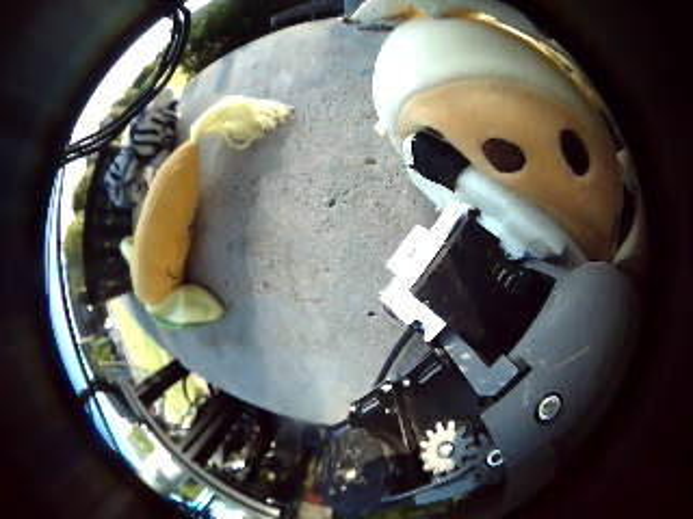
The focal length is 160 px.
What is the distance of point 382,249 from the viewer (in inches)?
4.23

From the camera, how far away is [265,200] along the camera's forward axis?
4.53 inches

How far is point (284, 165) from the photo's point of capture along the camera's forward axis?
110mm

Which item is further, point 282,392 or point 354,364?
point 282,392

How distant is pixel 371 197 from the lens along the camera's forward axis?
0.342 ft

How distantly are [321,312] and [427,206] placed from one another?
0.107m

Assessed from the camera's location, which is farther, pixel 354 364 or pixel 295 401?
pixel 295 401

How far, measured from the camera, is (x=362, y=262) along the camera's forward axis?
110 millimetres

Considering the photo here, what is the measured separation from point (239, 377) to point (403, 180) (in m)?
0.279

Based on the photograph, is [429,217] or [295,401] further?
[295,401]

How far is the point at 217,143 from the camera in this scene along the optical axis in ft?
0.381

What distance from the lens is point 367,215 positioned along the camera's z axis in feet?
0.348

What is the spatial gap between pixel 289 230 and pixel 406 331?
112mm

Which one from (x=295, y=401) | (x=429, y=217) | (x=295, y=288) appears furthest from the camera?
(x=295, y=401)

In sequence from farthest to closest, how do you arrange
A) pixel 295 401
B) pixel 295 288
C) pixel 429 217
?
pixel 295 401
pixel 295 288
pixel 429 217

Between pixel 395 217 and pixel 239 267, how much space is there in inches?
5.16

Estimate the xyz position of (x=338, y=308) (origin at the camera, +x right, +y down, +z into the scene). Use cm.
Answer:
(-0.5, 3.9, 11.8)

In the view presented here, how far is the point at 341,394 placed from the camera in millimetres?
133

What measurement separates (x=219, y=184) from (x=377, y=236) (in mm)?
147

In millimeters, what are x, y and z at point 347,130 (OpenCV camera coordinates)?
(1, -90, 101)

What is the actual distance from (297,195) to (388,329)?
0.119 m

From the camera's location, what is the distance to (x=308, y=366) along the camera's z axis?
0.432 feet

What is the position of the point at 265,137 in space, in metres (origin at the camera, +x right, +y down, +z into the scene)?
(-0.067, -0.098, 0.109)
